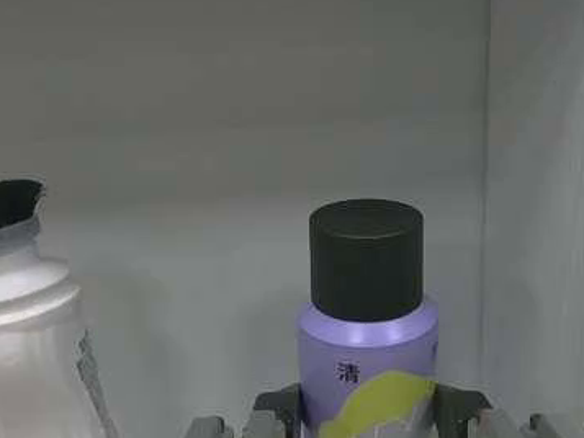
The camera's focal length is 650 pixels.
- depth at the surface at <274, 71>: 23.7 cm
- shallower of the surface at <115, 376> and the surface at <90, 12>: the surface at <90, 12>
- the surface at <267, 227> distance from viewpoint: 25.3 cm
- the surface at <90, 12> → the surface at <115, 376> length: 14.1 cm
